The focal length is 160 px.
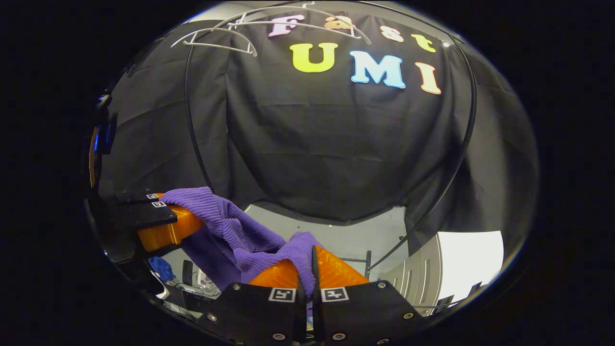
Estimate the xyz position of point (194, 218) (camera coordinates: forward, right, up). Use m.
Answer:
(0.115, -0.112, -0.047)

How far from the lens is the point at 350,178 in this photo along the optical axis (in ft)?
3.484

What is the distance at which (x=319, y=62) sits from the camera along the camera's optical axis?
73.8cm

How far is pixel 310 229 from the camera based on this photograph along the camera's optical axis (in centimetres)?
116.4

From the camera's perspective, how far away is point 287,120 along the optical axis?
94.7cm

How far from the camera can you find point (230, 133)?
41.01 inches

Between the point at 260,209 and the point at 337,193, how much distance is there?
676 millimetres

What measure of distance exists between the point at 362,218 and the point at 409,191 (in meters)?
0.502

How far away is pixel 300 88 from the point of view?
83.8 centimetres

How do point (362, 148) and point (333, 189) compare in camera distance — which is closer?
point (362, 148)

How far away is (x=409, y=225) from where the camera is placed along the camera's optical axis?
1130mm

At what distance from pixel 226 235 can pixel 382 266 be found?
3.820 ft

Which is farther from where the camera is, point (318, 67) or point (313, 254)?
point (318, 67)

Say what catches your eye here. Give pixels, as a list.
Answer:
- purple garment [226, 223]

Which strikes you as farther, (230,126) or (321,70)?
(230,126)

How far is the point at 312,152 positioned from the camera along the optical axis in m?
1.017

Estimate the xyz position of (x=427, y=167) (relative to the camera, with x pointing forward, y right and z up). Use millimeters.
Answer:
(913, 900, 77)

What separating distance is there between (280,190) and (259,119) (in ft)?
2.096
